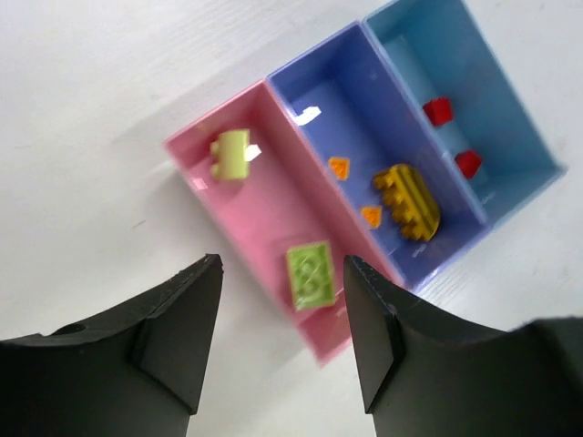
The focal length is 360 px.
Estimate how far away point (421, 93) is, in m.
0.307
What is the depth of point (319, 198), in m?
0.265
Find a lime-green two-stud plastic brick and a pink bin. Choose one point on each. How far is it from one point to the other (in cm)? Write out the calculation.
Lime-green two-stud plastic brick: at (311, 268), depth ≈ 27.0 cm
Pink bin: at (288, 205), depth ≈ 28.7 cm
Difference across the image ≈ 5.1 cm
Depth difference = 28.7 − 27.0 = 1.7 cm
Straight-line distance = √(difference across the image² + depth difference²) = √(5.1² + 1.7²) = 5.4 cm
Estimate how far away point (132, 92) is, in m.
0.270
